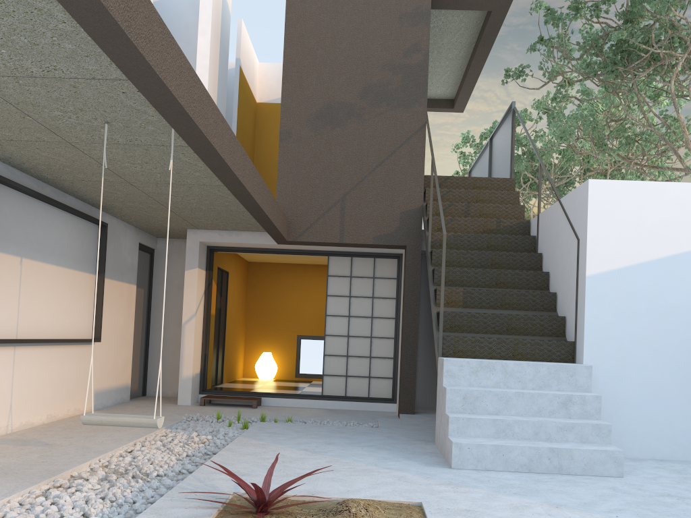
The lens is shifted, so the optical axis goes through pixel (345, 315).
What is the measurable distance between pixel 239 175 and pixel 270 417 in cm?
311

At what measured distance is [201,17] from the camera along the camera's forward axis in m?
7.53

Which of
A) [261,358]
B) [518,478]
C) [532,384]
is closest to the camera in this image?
[518,478]

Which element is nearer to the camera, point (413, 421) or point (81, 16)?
point (81, 16)

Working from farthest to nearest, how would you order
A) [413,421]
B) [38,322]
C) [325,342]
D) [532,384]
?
[325,342] > [413,421] > [38,322] > [532,384]

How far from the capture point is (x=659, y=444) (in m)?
4.77

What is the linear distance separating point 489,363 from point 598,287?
111 centimetres

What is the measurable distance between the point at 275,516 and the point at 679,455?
11.6ft

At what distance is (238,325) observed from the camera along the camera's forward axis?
996cm

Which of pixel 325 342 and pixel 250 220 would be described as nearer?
pixel 250 220

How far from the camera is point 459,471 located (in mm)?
3979

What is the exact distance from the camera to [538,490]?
11.7 ft

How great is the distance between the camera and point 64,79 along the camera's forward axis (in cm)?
308

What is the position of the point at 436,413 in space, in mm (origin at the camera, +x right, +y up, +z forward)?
(761, -815, 4958)

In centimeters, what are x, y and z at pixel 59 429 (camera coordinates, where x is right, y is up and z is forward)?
(-252, -101, 526)

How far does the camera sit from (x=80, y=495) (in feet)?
10.8

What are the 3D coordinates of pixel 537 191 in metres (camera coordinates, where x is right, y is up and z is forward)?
(4.29, 2.78, 13.32)

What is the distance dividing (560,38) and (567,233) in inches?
130

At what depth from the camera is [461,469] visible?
405 cm

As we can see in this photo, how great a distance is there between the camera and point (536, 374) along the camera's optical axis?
4.66 m

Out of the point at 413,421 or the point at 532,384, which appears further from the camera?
the point at 413,421

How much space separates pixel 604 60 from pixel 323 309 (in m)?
5.66

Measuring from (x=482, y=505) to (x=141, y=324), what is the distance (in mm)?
5962
